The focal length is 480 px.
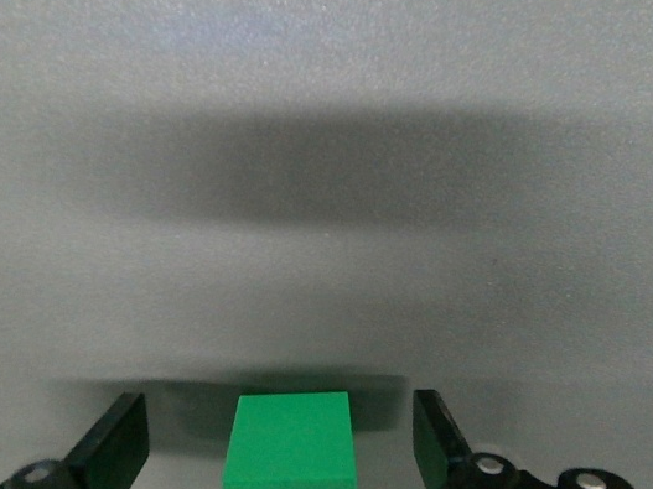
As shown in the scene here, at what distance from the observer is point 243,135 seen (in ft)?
0.406

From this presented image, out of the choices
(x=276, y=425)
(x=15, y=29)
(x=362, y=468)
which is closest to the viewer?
(x=15, y=29)

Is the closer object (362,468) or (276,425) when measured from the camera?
(276,425)

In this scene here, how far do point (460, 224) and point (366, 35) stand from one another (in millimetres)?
56

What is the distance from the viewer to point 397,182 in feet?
0.423

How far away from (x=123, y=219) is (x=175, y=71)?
0.140 feet

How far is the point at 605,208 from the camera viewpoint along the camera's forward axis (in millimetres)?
133

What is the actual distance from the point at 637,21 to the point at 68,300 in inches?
6.60

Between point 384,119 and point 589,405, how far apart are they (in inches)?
4.44

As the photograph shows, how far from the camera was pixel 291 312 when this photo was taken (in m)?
0.141

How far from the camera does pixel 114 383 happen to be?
0.149m

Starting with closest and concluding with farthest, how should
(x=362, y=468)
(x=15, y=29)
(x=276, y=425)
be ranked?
(x=15, y=29), (x=276, y=425), (x=362, y=468)

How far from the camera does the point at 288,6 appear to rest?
0.114 metres

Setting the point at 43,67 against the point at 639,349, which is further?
the point at 639,349

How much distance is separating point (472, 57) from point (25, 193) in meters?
0.123

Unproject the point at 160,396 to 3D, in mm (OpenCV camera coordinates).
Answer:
(-53, 48, 151)

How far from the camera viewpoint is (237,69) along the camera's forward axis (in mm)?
118

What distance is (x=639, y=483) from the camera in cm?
16.6

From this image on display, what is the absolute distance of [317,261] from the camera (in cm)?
13.6

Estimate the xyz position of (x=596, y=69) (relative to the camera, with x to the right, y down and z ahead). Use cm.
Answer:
(6.7, -4.3, 12.0)

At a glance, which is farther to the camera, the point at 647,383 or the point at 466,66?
the point at 647,383

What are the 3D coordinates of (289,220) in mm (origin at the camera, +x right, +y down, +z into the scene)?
(-10, -6, 132)

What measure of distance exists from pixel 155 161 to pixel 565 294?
0.121 m
